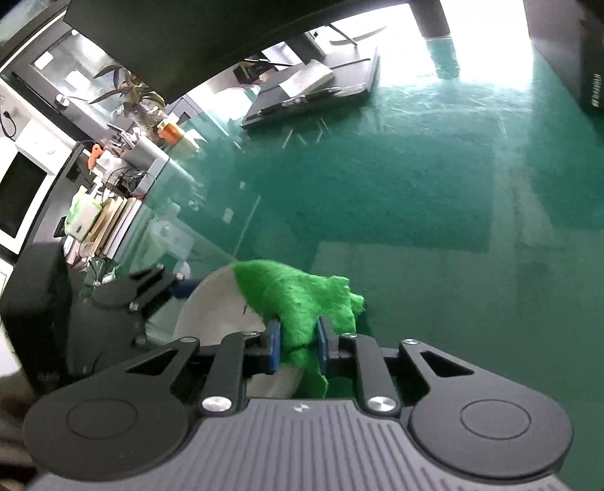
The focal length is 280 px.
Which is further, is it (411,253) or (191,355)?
(411,253)

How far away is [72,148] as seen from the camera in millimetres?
724

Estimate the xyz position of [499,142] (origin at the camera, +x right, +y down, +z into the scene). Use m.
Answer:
(0.179, -0.100, 0.187)

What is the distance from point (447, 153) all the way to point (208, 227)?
28.3 centimetres

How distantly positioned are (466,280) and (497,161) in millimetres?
111

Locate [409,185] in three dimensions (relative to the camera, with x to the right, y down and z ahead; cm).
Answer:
(9.4, -5.9, 21.9)

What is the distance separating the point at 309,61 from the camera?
0.393m

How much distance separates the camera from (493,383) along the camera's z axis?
0.055 meters

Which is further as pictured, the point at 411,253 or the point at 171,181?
the point at 171,181

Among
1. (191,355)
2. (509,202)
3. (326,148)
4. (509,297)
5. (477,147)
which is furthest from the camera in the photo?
(326,148)

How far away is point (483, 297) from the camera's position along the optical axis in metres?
0.151

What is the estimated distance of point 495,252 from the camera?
0.158 m

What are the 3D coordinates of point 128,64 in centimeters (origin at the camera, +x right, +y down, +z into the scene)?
(-30.9, -34.7, 35.2)

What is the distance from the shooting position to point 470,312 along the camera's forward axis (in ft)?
0.500

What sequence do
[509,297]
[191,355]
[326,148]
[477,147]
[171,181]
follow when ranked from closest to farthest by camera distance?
1. [191,355]
2. [509,297]
3. [477,147]
4. [326,148]
5. [171,181]

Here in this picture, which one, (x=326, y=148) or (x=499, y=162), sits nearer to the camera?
(x=499, y=162)

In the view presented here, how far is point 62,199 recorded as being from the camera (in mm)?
808

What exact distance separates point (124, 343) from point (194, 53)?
0.414 meters

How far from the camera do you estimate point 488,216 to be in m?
0.171

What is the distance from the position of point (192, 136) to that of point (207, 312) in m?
0.502

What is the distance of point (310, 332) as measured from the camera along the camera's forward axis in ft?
0.432

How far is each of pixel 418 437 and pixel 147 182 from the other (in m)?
0.657

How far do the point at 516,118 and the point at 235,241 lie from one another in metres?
0.322
